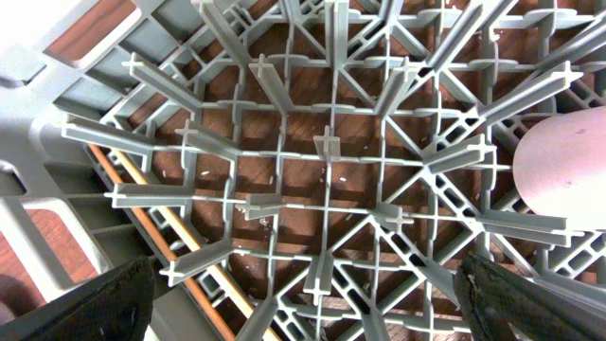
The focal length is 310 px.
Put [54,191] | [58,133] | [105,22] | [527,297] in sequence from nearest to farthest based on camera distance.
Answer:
[527,297], [54,191], [58,133], [105,22]

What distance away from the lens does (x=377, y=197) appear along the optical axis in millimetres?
224

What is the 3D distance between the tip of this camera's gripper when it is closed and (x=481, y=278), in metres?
0.051

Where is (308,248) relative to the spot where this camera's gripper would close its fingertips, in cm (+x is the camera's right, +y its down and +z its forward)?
(0.7, 2.8, 14.9)

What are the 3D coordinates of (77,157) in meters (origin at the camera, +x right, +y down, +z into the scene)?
(-0.180, -0.009, 0.246)

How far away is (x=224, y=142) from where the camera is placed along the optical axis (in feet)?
0.683

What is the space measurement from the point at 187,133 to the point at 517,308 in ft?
0.501

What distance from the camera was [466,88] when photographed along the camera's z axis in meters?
0.223

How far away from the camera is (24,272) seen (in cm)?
27.1

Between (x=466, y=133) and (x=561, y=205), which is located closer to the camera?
(x=561, y=205)

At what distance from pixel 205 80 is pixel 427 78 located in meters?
0.178

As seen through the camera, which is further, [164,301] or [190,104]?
[190,104]

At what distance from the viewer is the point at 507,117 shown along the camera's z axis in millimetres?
219

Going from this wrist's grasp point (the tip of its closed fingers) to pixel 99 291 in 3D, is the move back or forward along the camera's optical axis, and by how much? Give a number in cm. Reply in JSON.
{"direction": "back", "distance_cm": 2.4}

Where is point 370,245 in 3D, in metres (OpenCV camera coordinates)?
(0.053, 0.058, 0.233)

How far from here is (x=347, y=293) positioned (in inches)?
8.78

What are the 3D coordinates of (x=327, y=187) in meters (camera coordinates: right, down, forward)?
(0.020, 0.013, 0.224)

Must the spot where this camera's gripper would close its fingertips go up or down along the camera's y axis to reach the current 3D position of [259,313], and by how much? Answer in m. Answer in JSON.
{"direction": "down", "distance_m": 0.060}

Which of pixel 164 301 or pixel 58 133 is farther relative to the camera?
pixel 58 133

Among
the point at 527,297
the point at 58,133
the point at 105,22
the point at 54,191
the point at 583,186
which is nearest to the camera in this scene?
the point at 527,297

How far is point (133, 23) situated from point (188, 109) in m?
0.068

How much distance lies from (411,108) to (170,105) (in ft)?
0.639

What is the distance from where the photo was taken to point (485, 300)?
0.268ft

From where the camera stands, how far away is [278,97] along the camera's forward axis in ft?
0.679

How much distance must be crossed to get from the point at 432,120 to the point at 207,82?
0.606ft

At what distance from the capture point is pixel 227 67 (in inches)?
10.36

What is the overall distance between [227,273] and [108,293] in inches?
6.56
